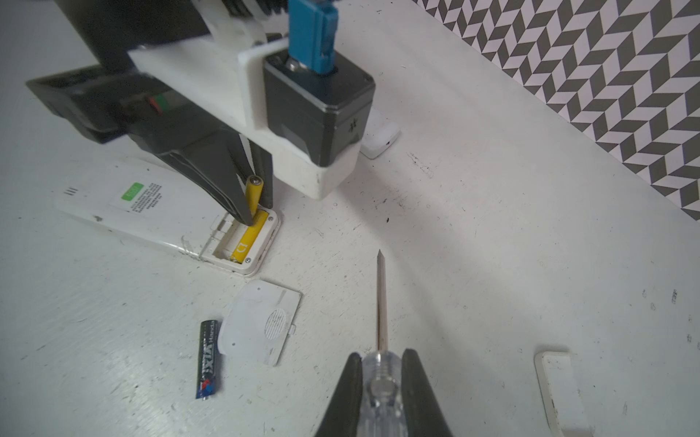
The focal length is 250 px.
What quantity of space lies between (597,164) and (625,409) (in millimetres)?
308

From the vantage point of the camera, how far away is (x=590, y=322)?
227mm

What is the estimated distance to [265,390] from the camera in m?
0.157

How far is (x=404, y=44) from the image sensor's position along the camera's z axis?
408mm

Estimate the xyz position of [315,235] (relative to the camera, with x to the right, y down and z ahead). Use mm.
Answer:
(-52, 4, 213)

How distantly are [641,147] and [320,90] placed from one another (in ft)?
1.609

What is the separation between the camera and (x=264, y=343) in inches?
6.49

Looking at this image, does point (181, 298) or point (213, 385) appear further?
point (181, 298)

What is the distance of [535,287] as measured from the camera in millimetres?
234

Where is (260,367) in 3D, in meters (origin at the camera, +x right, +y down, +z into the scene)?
(-0.077, 0.086, 0.162)

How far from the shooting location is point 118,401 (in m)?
0.142

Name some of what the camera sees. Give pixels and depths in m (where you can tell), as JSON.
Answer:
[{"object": "clear-handled screwdriver", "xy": [380, 302]}, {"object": "white remote control", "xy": [125, 204], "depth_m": 0.186}]

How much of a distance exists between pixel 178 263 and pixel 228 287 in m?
0.041

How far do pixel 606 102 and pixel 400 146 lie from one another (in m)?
0.327

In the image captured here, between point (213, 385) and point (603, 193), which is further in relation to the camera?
point (603, 193)

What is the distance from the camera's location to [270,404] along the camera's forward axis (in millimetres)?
154

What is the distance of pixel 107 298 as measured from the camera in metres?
0.163

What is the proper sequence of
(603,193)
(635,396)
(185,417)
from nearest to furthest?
(185,417)
(635,396)
(603,193)
